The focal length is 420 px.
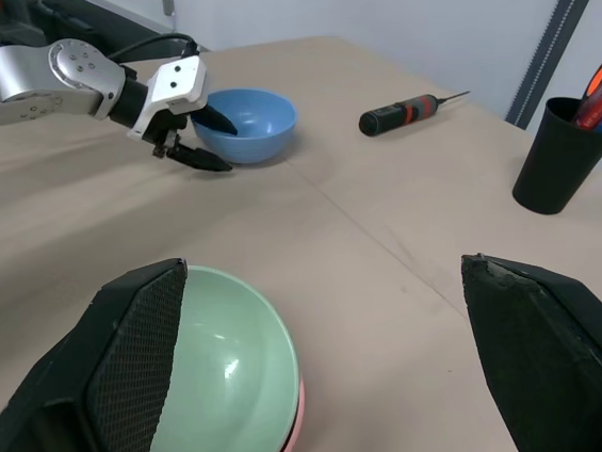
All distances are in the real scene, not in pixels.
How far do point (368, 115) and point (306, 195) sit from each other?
16.8cm

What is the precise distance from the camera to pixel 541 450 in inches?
2.82

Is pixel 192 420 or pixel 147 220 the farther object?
pixel 147 220

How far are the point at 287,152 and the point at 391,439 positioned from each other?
360mm

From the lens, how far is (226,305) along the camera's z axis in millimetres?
297

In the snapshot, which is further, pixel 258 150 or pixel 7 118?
pixel 258 150

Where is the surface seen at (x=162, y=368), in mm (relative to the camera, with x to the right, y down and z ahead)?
(-27, 28, 82)

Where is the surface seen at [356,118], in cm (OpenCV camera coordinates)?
(8.4, -16.3, 64.3)

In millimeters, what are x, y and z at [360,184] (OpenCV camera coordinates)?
(72, -50, 516)

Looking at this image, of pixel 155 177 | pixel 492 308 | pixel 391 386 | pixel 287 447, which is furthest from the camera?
pixel 155 177

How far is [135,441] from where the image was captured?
0.069 meters

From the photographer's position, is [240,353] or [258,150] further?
[258,150]

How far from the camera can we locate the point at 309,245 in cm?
42.8

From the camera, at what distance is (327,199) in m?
0.487

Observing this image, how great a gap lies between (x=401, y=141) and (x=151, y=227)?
369mm

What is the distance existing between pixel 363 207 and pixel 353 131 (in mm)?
170

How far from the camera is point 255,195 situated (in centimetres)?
47.8

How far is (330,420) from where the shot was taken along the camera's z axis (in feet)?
0.985

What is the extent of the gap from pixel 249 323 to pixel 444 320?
18.3 cm

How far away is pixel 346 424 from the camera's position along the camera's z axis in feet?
0.981

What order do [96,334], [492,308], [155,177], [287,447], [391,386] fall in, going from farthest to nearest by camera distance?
[155,177]
[391,386]
[287,447]
[492,308]
[96,334]

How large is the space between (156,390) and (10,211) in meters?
0.434

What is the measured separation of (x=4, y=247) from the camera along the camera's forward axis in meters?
0.381
